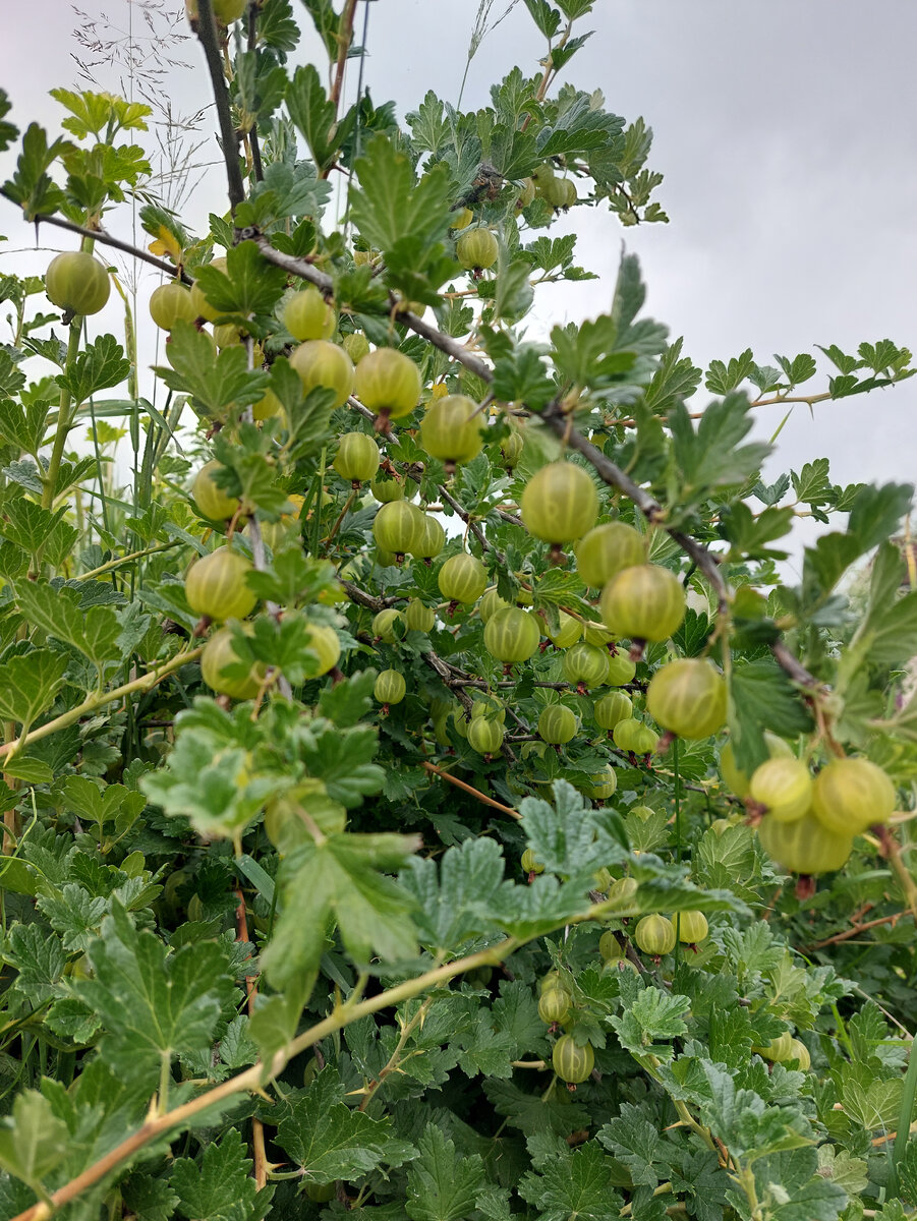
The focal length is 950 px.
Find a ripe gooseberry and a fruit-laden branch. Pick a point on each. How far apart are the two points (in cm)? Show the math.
Ripe gooseberry: pixel (804, 845), depth: about 17.2 cm
Fruit-laden branch: pixel (569, 441), depth: about 19.9 cm
Difference in the image plane: about 8.8 cm
Depth difference = 19.9 - 17.2 = 2.7 cm
Distance = sqrt(difference in the image plane^2 + depth difference^2) = sqrt(8.8^2 + 2.7^2) = 9.2 cm
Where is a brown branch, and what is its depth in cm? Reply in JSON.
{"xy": [470, 790], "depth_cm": 35.7}
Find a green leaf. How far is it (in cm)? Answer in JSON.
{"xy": [153, 996], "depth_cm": 18.3}
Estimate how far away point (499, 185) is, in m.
0.374
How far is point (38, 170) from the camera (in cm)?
22.8
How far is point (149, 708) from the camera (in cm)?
35.9
